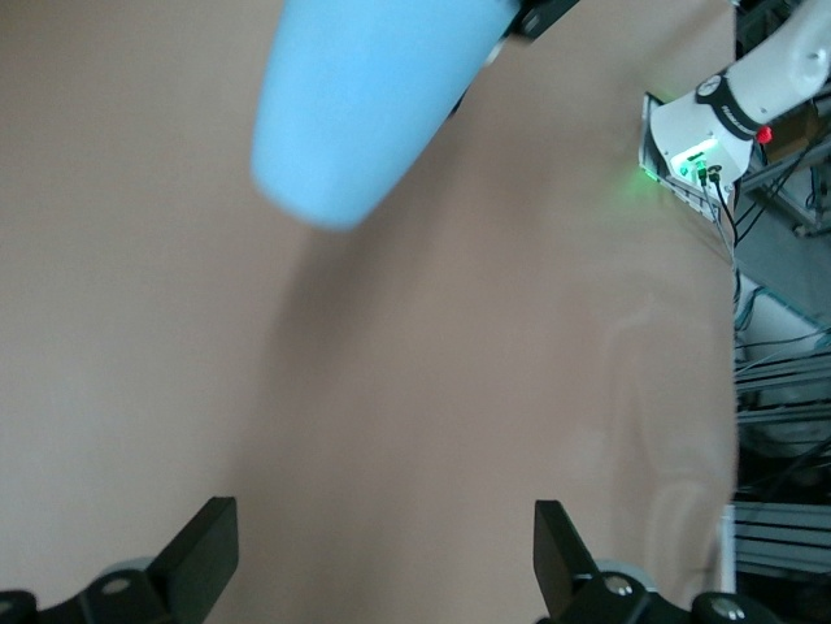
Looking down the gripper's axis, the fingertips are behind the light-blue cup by 1.1in.
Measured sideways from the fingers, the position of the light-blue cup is 0.4in left.
